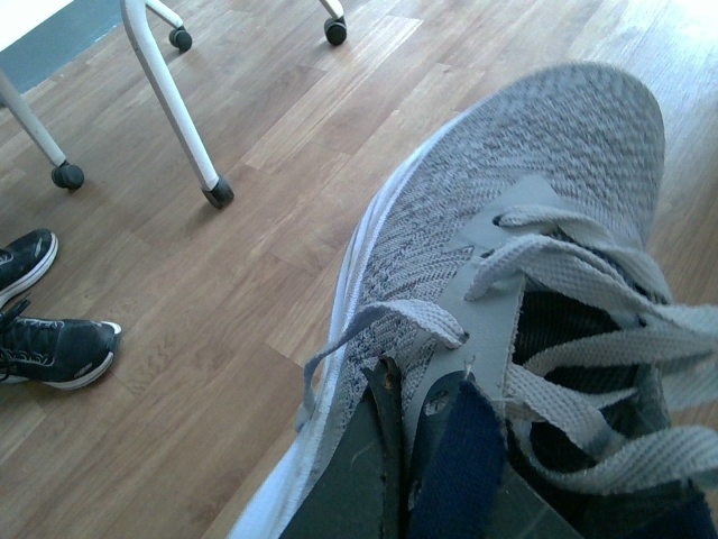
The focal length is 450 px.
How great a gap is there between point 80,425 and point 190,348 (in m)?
0.20

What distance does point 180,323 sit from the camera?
2.417 feet

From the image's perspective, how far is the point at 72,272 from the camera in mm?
869

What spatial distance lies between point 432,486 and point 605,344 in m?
0.05

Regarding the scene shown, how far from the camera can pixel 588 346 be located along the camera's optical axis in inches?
3.72

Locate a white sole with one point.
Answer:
(355, 275)

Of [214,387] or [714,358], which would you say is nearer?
[714,358]

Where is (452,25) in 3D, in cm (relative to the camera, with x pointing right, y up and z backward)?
(21.6, 57.7, -102.3)

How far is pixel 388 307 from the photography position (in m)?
0.10

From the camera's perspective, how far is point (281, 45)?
3.778ft

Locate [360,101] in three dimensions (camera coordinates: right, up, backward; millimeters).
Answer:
(4, 366, -939)

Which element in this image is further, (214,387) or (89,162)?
(89,162)

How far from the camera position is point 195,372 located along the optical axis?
67.9cm

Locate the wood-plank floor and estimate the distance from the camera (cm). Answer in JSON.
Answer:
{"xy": [203, 338], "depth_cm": 70.8}

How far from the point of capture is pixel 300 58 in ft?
3.58

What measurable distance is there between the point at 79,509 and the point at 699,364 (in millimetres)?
752

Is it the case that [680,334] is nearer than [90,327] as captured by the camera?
Yes

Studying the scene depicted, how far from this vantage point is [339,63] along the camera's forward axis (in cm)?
104.1

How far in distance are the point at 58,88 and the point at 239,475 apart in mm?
1350
